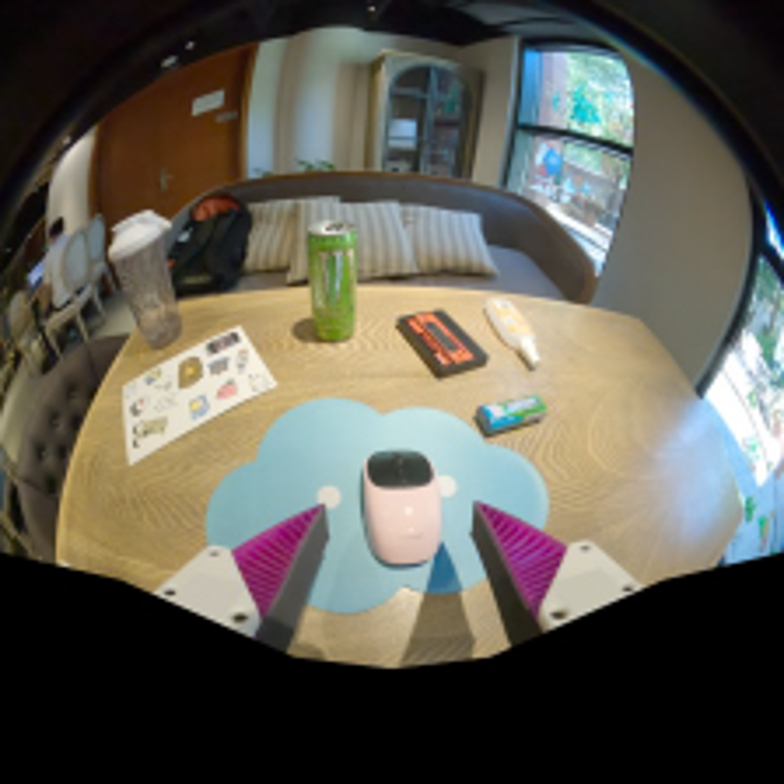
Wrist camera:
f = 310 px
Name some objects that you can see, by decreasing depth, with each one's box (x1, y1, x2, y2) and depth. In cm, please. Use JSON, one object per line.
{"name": "gray sofa", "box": [168, 172, 598, 304], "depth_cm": 125.0}
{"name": "striped pillow", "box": [399, 203, 497, 276], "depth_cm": 109.2}
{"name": "striped pillow", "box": [245, 196, 340, 273], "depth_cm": 108.9}
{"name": "striped pillow", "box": [287, 203, 420, 284], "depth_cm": 104.0}
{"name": "black backpack", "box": [168, 192, 252, 298], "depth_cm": 91.8}
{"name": "white glue bottle", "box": [483, 298, 539, 368], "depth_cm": 45.6}
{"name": "white sticker sheet", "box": [122, 326, 276, 466], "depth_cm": 30.8}
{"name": "green beverage can", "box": [308, 220, 357, 340], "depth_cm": 30.5}
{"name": "blue cloud-shaped mat", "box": [206, 399, 550, 612], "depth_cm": 28.4}
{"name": "pink computer mouse", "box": [364, 452, 441, 564], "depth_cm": 23.2}

